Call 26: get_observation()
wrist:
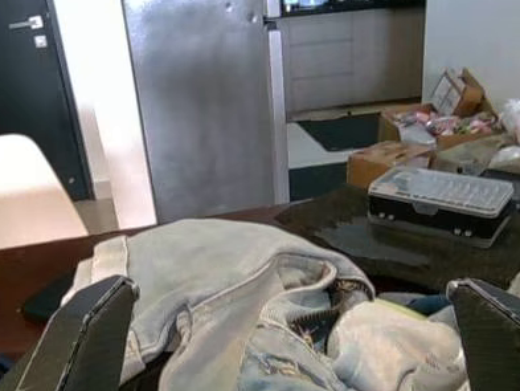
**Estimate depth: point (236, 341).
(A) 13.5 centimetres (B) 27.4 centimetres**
(B)

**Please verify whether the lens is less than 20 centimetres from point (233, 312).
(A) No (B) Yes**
(A)

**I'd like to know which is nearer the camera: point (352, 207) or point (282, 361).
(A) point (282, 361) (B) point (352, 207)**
(A)

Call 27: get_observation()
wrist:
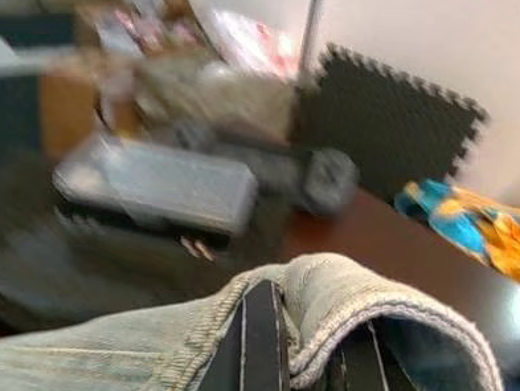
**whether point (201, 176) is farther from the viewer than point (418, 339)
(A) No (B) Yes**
(B)

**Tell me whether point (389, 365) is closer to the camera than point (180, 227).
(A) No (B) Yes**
(B)

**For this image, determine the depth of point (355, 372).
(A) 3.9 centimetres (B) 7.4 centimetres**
(B)

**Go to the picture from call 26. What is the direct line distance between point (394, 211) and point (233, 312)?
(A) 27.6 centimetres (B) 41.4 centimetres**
(B)

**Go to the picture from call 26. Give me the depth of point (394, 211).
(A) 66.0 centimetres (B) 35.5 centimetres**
(A)

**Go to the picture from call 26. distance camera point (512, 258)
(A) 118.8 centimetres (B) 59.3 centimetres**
(B)

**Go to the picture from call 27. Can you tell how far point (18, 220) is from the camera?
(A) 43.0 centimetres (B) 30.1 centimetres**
(A)

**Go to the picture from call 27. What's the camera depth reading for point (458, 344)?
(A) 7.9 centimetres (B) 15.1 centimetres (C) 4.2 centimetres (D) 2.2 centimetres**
(A)

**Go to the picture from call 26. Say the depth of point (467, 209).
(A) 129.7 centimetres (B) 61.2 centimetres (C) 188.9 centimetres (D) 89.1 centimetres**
(B)

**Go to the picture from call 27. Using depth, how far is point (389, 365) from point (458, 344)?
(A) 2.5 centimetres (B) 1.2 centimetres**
(B)

